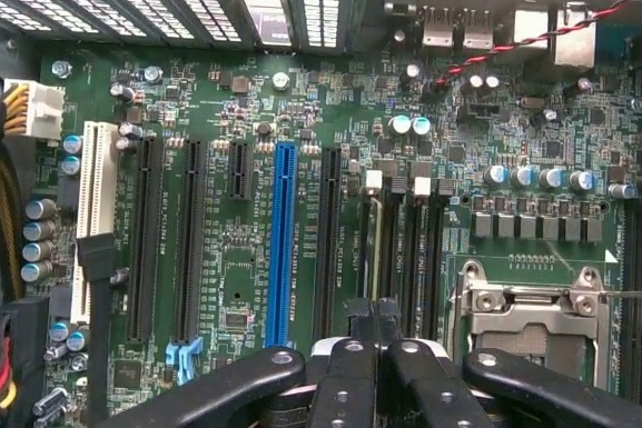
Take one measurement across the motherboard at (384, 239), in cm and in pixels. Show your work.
Real size: about 26.7 cm
Edge pixels: (45, 234), (624, 243)
Apparent size = sqrt((624 - 45)^2 + (243 - 234)^2) = 579 px
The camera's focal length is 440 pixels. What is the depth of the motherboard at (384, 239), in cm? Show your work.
Distance = focal length * real size / apparent size = 440 * 26.7 / 579 = 20.3 cm
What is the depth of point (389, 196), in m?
0.19
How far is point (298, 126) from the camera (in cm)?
20.1
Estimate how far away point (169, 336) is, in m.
0.20
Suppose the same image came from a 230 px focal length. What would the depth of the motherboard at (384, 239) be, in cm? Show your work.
Distance = focal length * real size / apparent size = 230 * 26.7 / 579 = 10.6 cm
